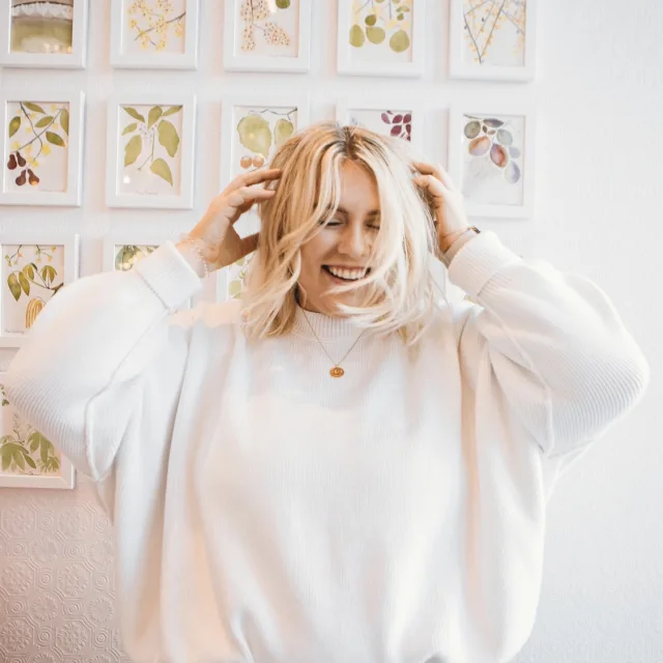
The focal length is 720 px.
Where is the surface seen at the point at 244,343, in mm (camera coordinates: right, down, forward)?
(-133, 18, 1116)

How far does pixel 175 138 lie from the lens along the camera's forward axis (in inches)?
67.6

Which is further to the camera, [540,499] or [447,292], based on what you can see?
[447,292]

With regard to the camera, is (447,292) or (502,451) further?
(447,292)

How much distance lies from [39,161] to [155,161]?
283 millimetres

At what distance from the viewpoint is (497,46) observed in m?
1.71

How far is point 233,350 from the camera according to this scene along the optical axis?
3.66 ft

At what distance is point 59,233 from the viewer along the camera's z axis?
5.65 feet

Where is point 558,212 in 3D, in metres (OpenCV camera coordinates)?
(0.54, -0.28, 1.72)

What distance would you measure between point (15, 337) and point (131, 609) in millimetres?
899

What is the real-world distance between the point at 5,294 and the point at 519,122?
4.25 ft

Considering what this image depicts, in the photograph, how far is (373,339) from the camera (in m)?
1.11

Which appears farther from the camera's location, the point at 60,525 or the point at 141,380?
the point at 60,525

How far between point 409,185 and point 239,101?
2.54 feet

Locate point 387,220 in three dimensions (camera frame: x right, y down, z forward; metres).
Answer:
(0.08, -0.16, 1.02)

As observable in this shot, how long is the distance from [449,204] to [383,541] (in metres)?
0.50

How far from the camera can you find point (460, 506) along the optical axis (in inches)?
40.7

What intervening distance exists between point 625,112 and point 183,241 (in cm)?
119

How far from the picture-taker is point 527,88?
172 cm

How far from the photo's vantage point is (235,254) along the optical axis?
1.17 meters

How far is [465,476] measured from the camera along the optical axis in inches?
41.1
